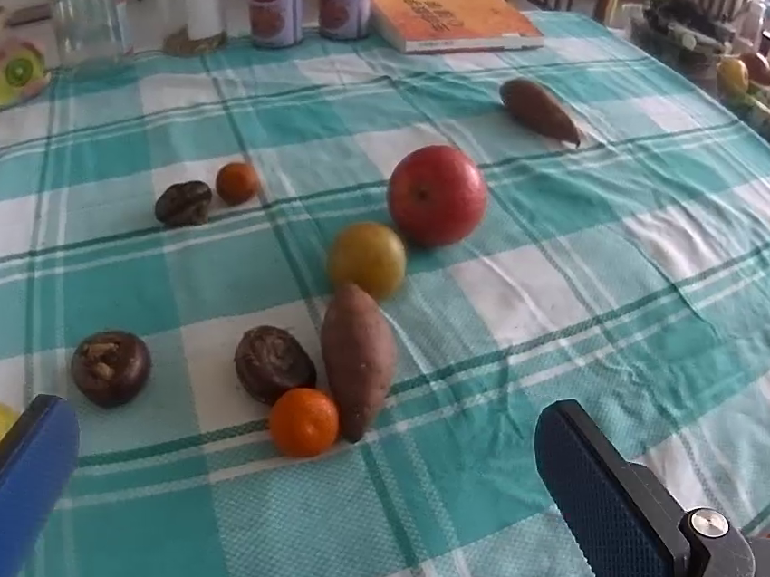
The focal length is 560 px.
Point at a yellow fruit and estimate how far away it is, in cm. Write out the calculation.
Location: (367, 254)
Edge pixels: (332, 245), (405, 271)
Size in pixels = sqrt((405 - 332)^2 + (271 - 245)^2) = 77 px
Real size ≈ 4.6 cm
Distance = focal length * real size / size in pixels = 560 * 4.6 / 77 = 33.5 cm
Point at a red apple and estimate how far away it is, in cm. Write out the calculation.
Location: (437, 188)
Edge pixels: (414, 151), (459, 240)
Size in pixels = sqrt((459 - 414)^2 + (240 - 151)^2) = 100 px
Real size ≈ 6.5 cm
Distance = focal length * real size / size in pixels = 560 * 6.5 / 100 = 36.4 cm
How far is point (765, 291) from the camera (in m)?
0.331
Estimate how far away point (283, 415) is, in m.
0.256
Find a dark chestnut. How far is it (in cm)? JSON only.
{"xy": [110, 364], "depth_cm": 27.7}
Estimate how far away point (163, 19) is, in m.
0.608
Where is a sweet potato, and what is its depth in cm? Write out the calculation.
Location: (357, 344)
Edge pixels: (325, 367), (396, 353)
Size in pixels = sqrt((396 - 325)^2 + (367 - 353)^2) = 72 px
Real size ≈ 3.7 cm
Distance = focal length * real size / size in pixels = 560 * 3.7 / 72 = 28.8 cm
